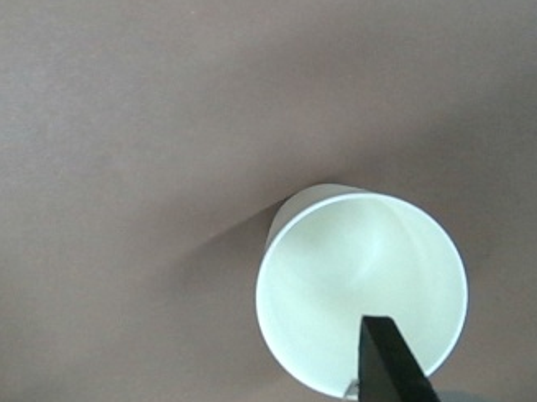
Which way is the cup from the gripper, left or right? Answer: right
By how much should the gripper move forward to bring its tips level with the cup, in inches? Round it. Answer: 6 inches
